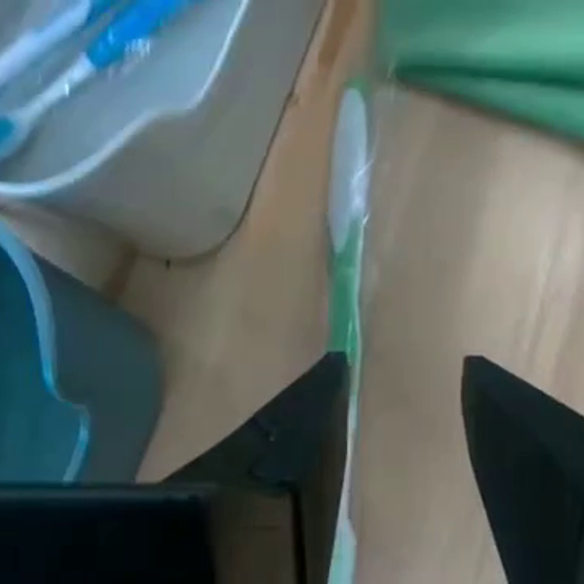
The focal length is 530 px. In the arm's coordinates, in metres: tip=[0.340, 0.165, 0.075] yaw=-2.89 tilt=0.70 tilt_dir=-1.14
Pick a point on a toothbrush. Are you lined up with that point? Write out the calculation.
Toothbrush: at (103, 49)
Going straight down, the gripper lands at: (421, 420)
Offset right in the picture ≈ -0.114 m
Offset up in the picture ≈ 0.137 m
Picture right, in the arm's axes = (cos(yaw), sin(yaw)) = (cos(-2.89), sin(-2.89)) = (-0.969, -0.249)
Picture up, in the arm's axes = (-sin(yaw), cos(yaw)) = (0.249, -0.969)
Move = offset right × picture right + offset up × picture up = -0.114 × (-0.969, -0.249) + 0.137 × (0.249, -0.969) = (0.145, -0.104) m
New position = tip + move = (0.340, 0.165) + (0.145, -0.104) = (0.485, 0.061) m
Length of the move = √(0.145² + (-0.104)²) = 0.178 m
Lined up (within 0.02 m)? 0.178 ≥ 0.02, so no
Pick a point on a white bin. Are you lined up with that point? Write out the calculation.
White bin: at (141, 154)
Going straight down, the gripper lands at: (421, 420)
Offset right in the picture ≈ -0.057 m
Offset up in the picture ≈ 0.051 m
Picture right, in the arm's axes = (cos(yaw), sin(yaw)) = (cos(-2.89), sin(-2.89)) = (-0.969, -0.249)
Picture up, in the arm's axes = (-sin(yaw), cos(yaw)) = (0.249, -0.969)
Move = offset right × picture right + offset up × picture up = -0.057 × (-0.969, -0.249) + 0.051 × (0.249, -0.969) = (0.068, -0.035) m
New position = tip + move = (0.340, 0.165) + (0.068, -0.035) = (0.408, 0.130) m
Length of the move = √(0.068² + (-0.035)²) = 0.076 m
Lined up (within 0.02 m)? 0.076 ≥ 0.02, so no
